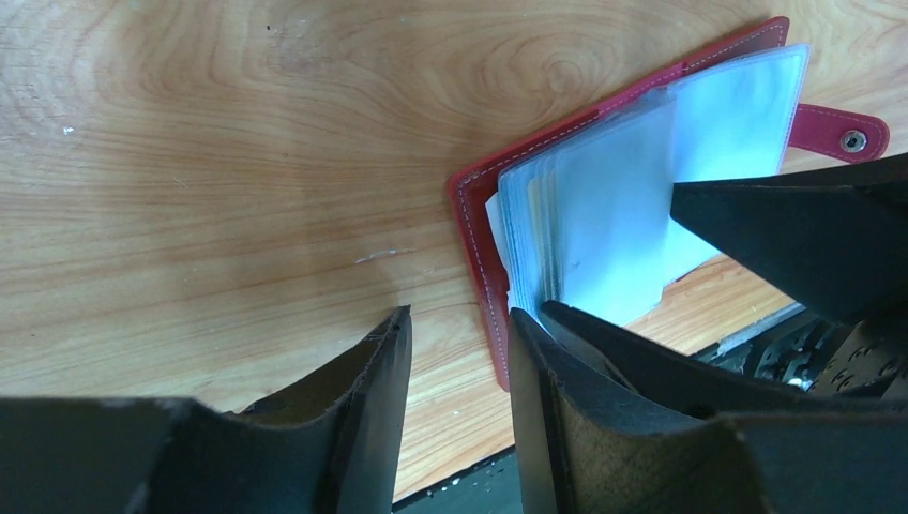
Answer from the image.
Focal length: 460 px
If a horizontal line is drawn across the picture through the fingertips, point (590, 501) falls below it.
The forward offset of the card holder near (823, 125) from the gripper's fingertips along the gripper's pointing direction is 0.087 m.
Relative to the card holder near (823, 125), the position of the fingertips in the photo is lower.
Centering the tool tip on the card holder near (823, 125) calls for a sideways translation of 0.154 m to the right.
